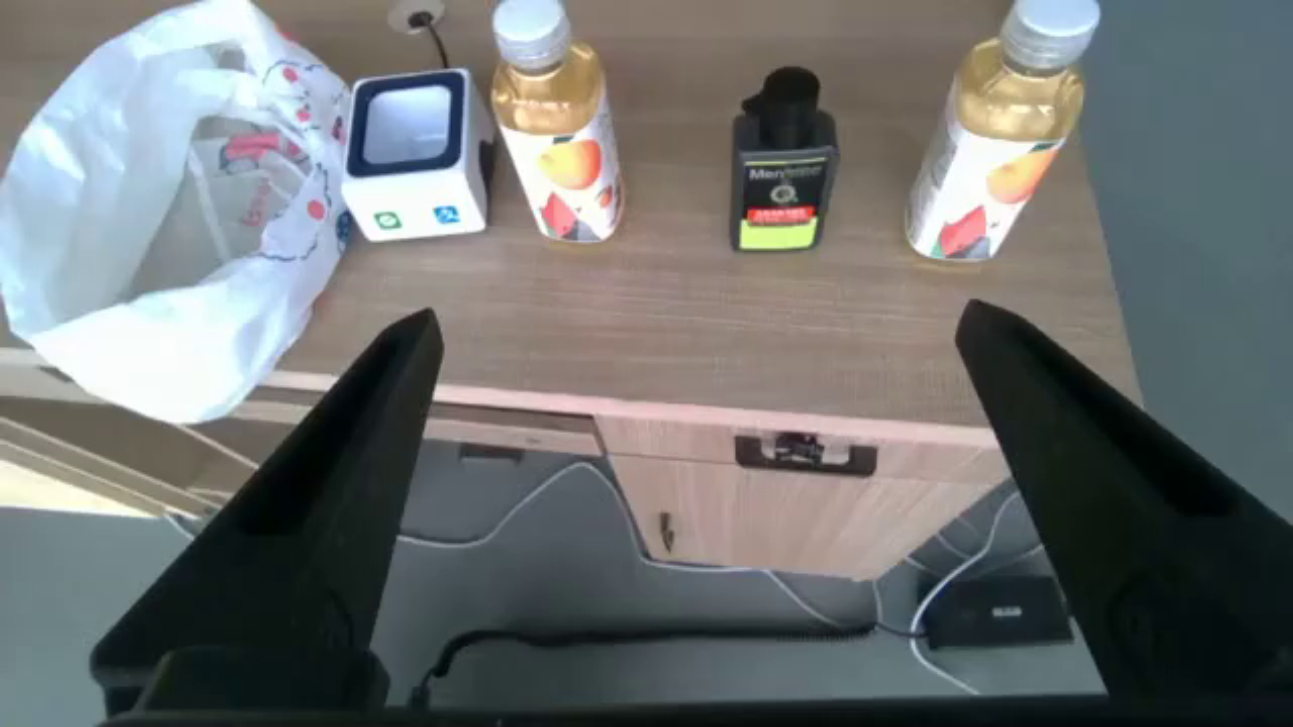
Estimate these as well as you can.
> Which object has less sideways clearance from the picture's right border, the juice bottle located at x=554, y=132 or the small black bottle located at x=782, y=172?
the small black bottle
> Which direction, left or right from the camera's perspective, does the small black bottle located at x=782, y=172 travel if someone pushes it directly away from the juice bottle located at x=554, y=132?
right
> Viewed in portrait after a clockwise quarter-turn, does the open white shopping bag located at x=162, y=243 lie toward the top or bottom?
top
